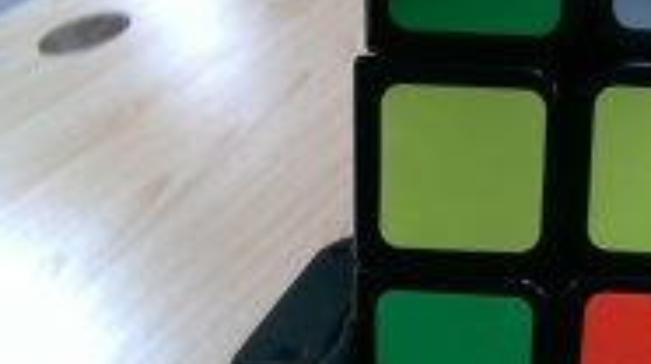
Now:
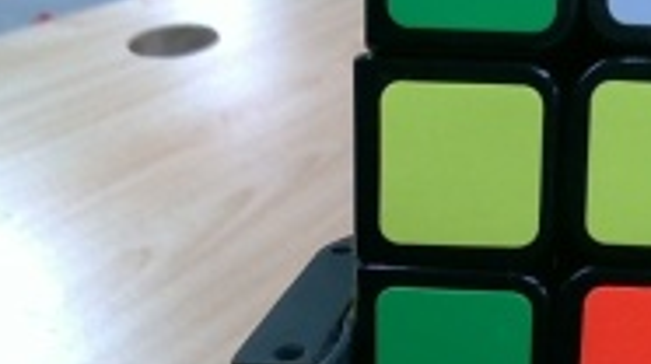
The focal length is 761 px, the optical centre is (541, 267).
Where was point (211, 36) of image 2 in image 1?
[125, 22]
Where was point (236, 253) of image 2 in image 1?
[153, 245]
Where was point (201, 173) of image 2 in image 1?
[115, 167]
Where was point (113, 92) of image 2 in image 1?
[24, 98]
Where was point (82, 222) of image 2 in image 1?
out of view
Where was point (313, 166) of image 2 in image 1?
[230, 140]
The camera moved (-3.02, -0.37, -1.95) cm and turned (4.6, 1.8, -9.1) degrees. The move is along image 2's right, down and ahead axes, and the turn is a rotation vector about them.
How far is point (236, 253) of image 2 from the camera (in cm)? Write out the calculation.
In image 1: (153, 245)
Lens distortion: small
Corrected for the turn = (153, 245) rotated by (-4.6, -1.8, 9.1) degrees = (127, 242)
Disparity in x = 127 − 236 = -109 px
Pixels from centre = 127 − 541 = -414 px
Depth = (focal length × move right − pixels from centre × move ahead) / disparity = (761 × (-3.02) − (-414) × (-1.95)) / (-109) = (-2298.22 − 807.3) / (-109) = -3105.52 / (-109) = 28.5 cm
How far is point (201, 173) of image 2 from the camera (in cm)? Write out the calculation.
In image 1: (115, 167)
Lens distortion: small
Corrected for the turn = (115, 167) rotated by (-4.6, -1.8, 9.1) degrees = (105, 159)
Disparity in x = 105 − 201 = -96 px
Pixels from centre = 105 − 541 = -436 px
Depth = (focal length × move right − pixels from centre × move ahead) / disparity = (761 × (-3.02) − (-436) × (-1.95)) / (-96) = (-2298.22 − 850.2) / (-96) = -3148.42 / (-96) = 32.8 cm
